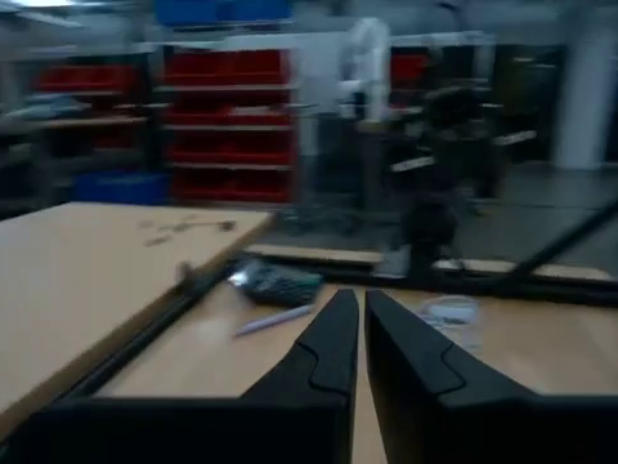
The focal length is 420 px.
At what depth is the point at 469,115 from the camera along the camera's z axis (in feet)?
1.676

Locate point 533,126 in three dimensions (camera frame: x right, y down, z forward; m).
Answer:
(0.278, -0.130, 0.506)

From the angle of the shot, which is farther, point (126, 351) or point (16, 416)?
point (126, 351)

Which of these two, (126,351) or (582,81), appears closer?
(126,351)

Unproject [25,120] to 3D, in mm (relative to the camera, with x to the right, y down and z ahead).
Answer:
(-2133, -838, 3174)

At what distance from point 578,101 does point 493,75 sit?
3.147 feet

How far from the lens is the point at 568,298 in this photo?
67.1 cm

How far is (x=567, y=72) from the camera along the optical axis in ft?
14.090

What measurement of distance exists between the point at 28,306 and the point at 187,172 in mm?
3071

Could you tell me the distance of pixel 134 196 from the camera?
3.012m

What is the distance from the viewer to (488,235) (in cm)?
306.8

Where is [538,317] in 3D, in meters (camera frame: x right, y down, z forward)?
(0.355, 0.132, 0.629)

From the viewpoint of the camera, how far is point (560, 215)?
11.547 ft

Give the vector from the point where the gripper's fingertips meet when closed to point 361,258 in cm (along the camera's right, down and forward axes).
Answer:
(9.3, 3.4, 73.5)

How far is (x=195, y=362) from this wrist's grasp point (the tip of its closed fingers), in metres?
0.471

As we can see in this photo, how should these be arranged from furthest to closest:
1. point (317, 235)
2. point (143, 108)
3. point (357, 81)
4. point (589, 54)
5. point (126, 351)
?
point (589, 54) > point (143, 108) > point (317, 235) > point (357, 81) > point (126, 351)

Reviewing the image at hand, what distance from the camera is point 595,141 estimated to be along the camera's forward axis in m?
4.368

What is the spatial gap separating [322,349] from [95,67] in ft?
14.986

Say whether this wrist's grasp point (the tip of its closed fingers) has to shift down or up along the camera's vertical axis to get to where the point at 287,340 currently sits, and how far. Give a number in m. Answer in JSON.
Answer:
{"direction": "down", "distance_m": 0.131}

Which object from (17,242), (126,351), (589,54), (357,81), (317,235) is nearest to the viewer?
(126,351)

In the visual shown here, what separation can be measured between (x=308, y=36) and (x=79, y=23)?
224.3 centimetres

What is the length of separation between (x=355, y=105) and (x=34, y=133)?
90.47 inches

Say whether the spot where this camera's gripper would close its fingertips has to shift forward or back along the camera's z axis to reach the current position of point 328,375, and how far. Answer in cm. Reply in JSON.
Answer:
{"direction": "back", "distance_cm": 4.6}

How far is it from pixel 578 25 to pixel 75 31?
5.016m

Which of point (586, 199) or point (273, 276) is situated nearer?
point (273, 276)

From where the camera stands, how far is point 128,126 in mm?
3720

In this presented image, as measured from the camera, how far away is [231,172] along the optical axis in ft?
11.777
